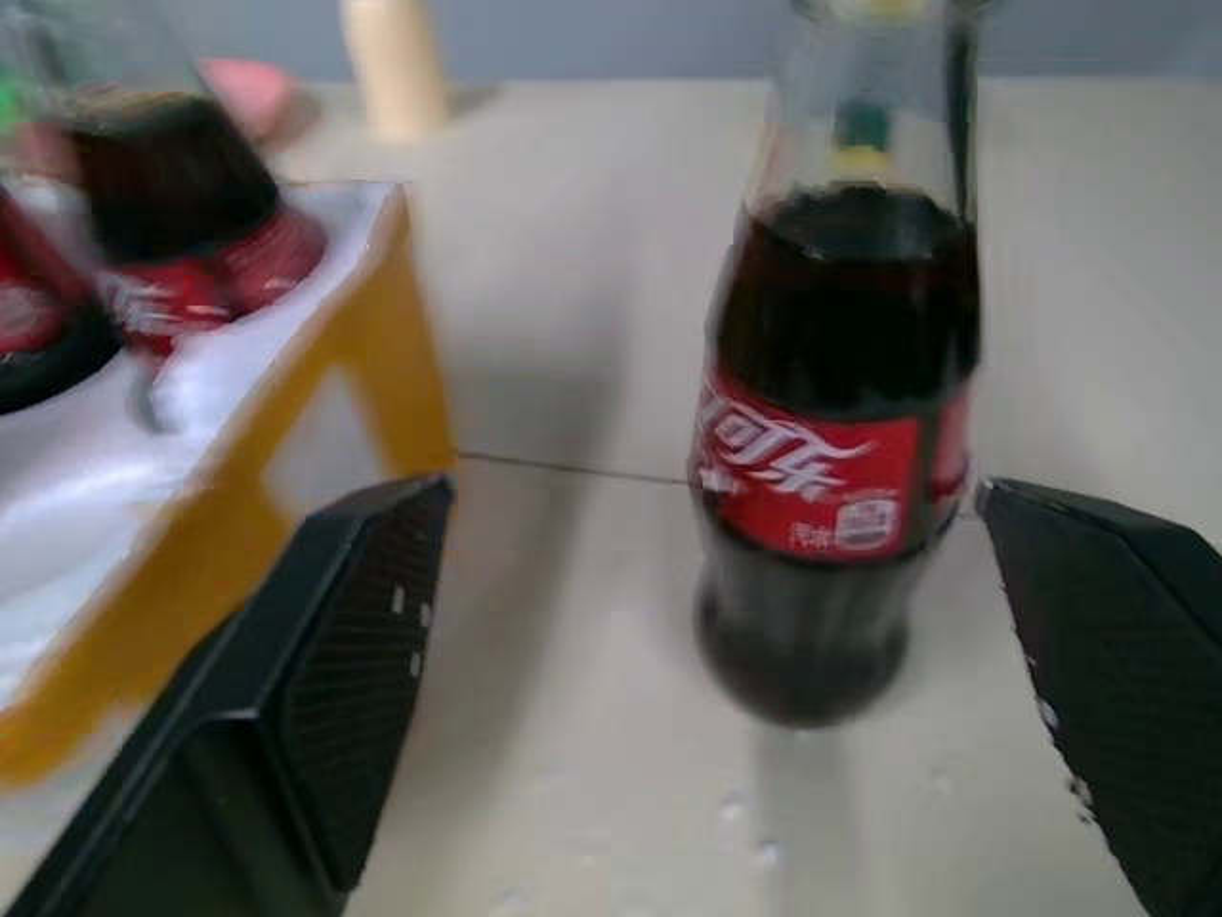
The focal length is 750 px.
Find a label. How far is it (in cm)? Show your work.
Pixel: (812, 488)
Edges: (693, 452), (911, 499)
Apparent size = sqrt((911 - 693)^2 + (499 - 452)^2) = 223 px
True size: about 4.7 cm
Distance = focal length * true size / apparent size = 750 * 4.7 / 223 = 15.8 cm
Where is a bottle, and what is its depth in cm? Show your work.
Pixel: (829, 449)
Edges: (709, 346), (973, 373)
Apparent size = sqrt((973 - 709)^2 + (373 - 346)^2) = 265 px
True size: about 5.2 cm
Distance = focal length * true size / apparent size = 750 * 5.2 / 265 = 14.7 cm
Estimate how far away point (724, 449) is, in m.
0.159
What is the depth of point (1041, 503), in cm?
8.8
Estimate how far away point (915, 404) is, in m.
0.140
